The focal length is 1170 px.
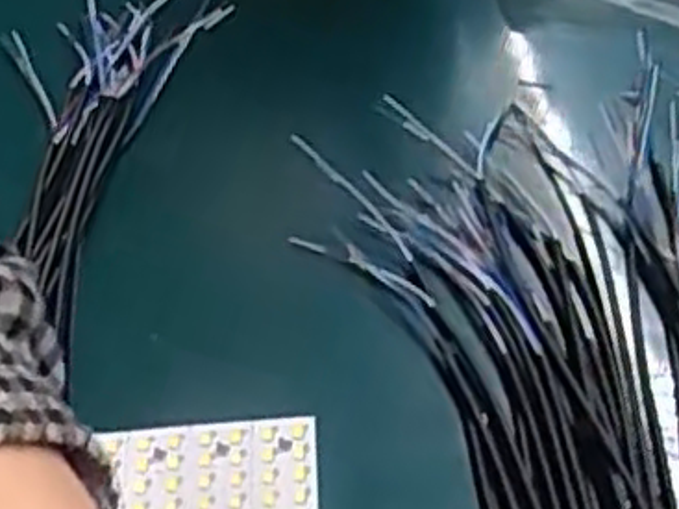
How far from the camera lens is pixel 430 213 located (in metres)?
0.408

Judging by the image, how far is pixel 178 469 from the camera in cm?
34.1

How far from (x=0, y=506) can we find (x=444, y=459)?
5.44 inches

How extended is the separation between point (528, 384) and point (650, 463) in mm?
43

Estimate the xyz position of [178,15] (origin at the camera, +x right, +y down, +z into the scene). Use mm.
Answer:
(-66, -98, 483)

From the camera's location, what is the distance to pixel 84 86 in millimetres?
449

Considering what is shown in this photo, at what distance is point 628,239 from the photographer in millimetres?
394

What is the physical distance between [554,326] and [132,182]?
0.219 metres

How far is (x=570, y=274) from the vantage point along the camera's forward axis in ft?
1.287

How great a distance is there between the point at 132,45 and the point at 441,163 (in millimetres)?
144

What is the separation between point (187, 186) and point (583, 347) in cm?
20.5

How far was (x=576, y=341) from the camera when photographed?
0.375 m

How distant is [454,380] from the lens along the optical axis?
36.5 centimetres

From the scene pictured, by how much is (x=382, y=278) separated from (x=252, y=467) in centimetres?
8.6

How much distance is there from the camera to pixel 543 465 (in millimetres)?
342

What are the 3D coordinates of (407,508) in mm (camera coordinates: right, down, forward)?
(20, 73, 342)

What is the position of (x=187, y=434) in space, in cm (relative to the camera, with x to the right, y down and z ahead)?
(-4.4, 5.2, 34.8)

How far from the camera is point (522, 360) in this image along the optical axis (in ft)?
1.190
